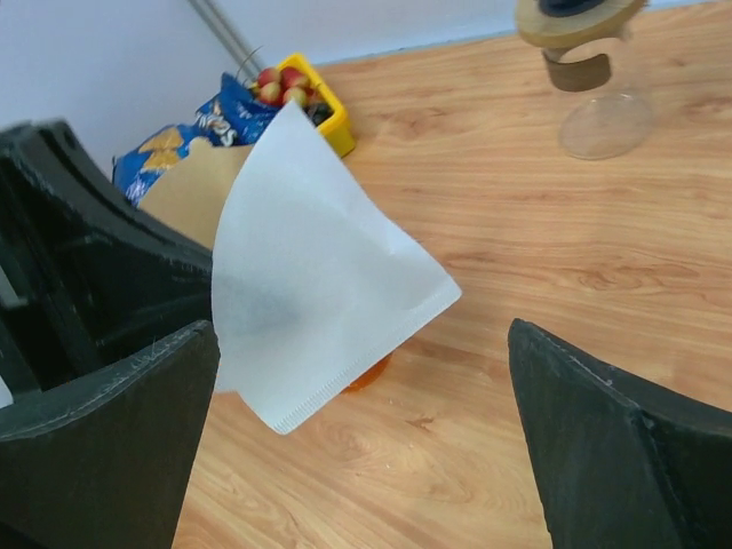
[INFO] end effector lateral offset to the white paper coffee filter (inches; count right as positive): -0.3
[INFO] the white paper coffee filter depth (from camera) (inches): 8.4
